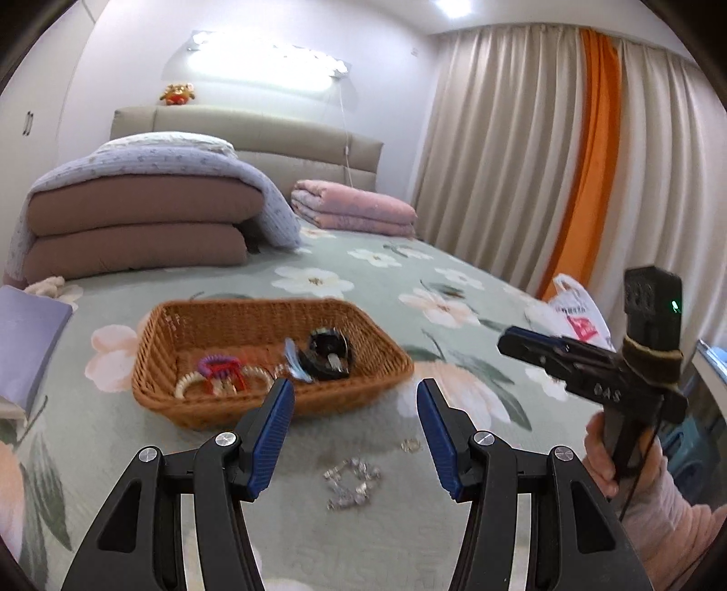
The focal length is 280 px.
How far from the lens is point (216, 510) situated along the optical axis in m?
0.048

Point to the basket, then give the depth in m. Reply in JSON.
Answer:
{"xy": [385, 359], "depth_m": 0.336}

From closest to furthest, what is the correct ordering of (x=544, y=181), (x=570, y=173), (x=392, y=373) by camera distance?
1. (x=392, y=373)
2. (x=570, y=173)
3. (x=544, y=181)

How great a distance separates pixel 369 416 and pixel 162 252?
1.828ft

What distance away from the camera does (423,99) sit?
1.956 m

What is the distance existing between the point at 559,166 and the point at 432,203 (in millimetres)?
1094

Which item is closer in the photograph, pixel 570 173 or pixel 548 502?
pixel 548 502

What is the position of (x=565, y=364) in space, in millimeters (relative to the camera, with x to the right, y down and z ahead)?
(144, 37, 154)

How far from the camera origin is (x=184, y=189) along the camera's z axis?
501mm

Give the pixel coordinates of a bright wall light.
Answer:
(267, 57)

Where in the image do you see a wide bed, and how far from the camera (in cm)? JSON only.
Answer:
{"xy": [408, 290], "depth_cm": 73.6}

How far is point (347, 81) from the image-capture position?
1.602m

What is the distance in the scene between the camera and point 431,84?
74.75 inches

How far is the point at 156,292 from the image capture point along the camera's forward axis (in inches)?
17.33

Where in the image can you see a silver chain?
(352, 484)

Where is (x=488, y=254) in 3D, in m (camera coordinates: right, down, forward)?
(0.897, -0.395, 1.762)

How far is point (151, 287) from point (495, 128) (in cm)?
211.6

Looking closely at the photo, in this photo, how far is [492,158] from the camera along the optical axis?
5.178ft

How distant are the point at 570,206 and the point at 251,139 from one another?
6.416ft

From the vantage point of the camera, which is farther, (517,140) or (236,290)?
(517,140)

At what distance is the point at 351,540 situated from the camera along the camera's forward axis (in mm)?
169
